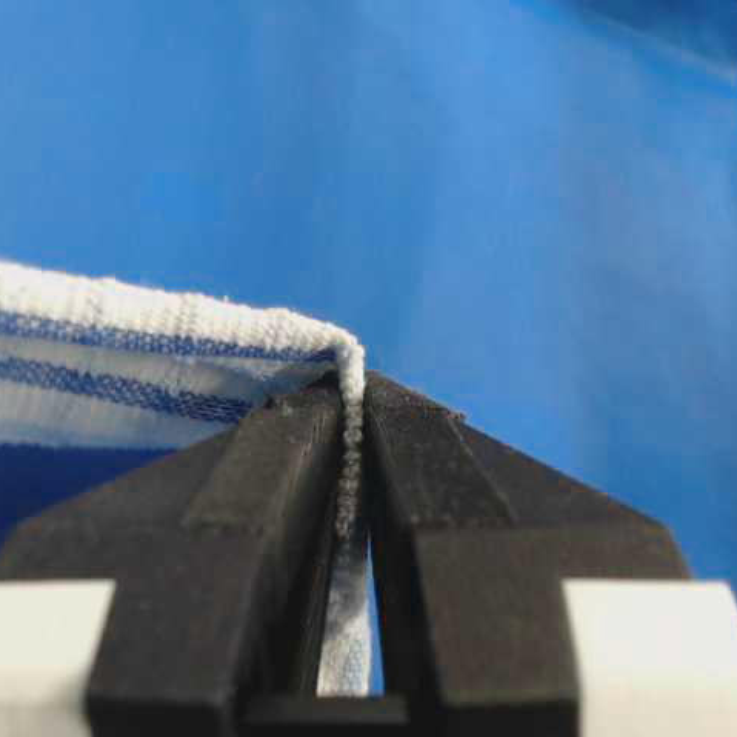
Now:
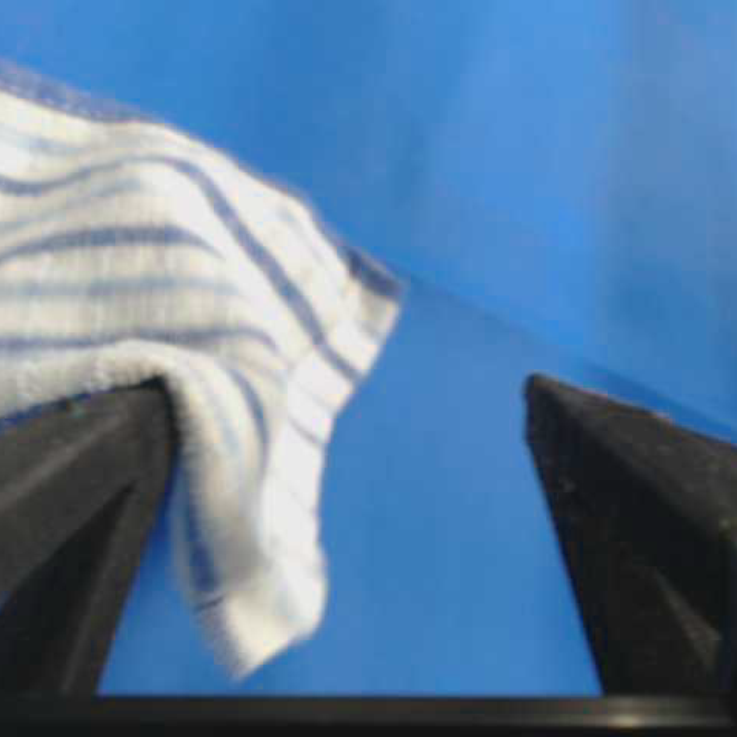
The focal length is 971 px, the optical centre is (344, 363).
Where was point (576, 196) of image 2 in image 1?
[547, 385]
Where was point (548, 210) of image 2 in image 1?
[520, 405]
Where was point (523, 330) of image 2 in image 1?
hidden
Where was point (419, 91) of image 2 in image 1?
[371, 308]
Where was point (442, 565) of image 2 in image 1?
out of view
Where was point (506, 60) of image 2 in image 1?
[458, 258]
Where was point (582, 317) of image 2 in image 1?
hidden
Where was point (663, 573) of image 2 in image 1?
on the gripper
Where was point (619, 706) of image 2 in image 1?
on the gripper
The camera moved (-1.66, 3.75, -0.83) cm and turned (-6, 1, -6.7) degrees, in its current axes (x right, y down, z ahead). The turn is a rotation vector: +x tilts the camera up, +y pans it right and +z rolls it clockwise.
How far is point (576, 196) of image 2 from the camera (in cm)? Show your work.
In image 1: (547, 385)
Lens distortion: small
With the camera's turn undone = (547, 385) rotated by (6, -1, 6.7) degrees = (532, 306)
Parallax in y = 306 − 196 = 110 px
Pixels from centre = 306 − 363 = -57 px
Depth = (focal length × move down − pixels from centre × move ahead) / parallax = (971 × 3.75 − (-57) × (-0.83)) / 110 = (3641.25 − 47.31) / 110 = 3593.94 / 110 = 32.7 cm
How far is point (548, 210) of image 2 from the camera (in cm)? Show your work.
In image 1: (520, 405)
Lens distortion: small
With the camera's turn undone = (520, 405) rotated by (6, -1, 6.7) degrees = (502, 323)
Parallax in y = 323 − 210 = 113 px
Pixels from centre = 323 − 363 = -40 px
Depth = (focal length × move down − pixels from centre × move ahead) / parallax = (971 × 3.75 − (-40) × (-0.83)) / 113 = (3641.25 − 33.2) / 113 = 3608.05 / 113 = 31.9 cm
